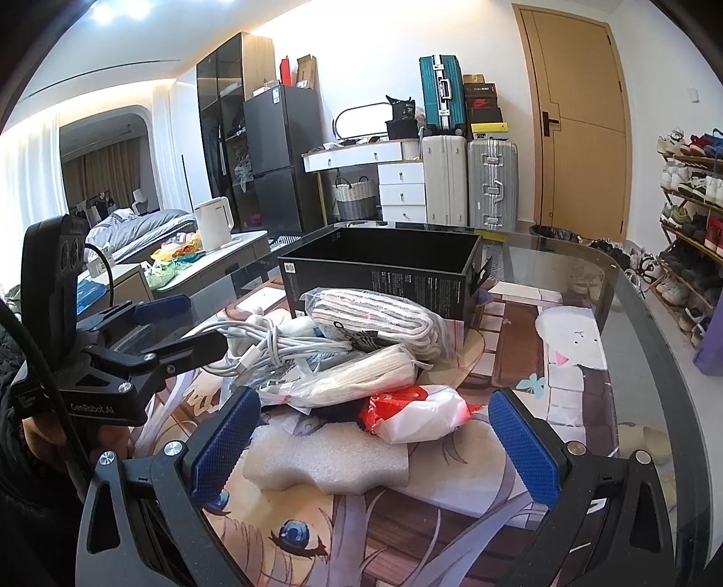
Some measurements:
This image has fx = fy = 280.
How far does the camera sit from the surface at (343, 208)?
211.7 centimeters.
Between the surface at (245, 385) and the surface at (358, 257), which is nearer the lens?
The surface at (245, 385).
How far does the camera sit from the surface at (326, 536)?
10.8 centimeters.
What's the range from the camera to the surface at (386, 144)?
169.4 centimeters.
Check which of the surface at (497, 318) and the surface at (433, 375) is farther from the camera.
The surface at (497, 318).
